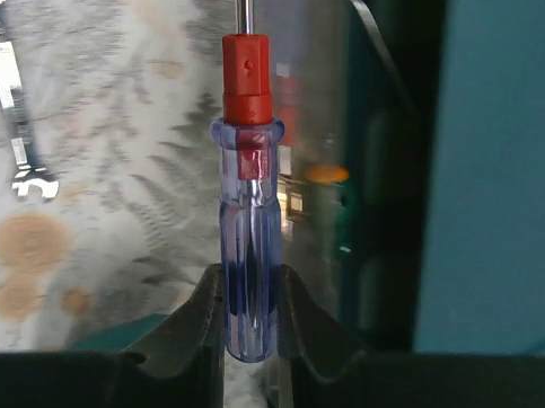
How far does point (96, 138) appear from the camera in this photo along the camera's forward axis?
297mm

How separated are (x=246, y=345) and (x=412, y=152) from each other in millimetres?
234

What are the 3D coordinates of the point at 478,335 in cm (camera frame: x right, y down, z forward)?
(14.1, 8.9, 30.1)

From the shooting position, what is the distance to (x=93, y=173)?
11.86 inches

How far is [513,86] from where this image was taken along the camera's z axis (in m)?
0.244

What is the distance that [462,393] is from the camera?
3.2cm

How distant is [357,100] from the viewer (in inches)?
11.35

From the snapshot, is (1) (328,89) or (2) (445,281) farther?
(1) (328,89)

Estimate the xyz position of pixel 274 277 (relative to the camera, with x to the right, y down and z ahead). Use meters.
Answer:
(0.001, 0.022, 0.131)

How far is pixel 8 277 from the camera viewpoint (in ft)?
0.959

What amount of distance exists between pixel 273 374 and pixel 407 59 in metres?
0.312

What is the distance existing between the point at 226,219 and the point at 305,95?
213 millimetres

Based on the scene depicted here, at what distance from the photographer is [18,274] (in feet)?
0.967

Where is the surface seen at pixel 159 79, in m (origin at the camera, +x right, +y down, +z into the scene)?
(-0.078, -0.086, 0.306)

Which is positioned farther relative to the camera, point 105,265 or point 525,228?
point 105,265

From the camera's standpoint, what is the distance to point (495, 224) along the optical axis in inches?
10.76

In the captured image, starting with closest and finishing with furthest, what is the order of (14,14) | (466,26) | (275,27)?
(466,26) → (14,14) → (275,27)

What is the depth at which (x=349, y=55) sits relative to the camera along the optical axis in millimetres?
275

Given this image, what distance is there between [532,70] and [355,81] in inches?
3.81

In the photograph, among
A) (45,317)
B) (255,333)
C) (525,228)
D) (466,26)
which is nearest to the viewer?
(255,333)

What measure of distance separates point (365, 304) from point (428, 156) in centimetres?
15.5

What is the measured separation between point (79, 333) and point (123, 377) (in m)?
0.329
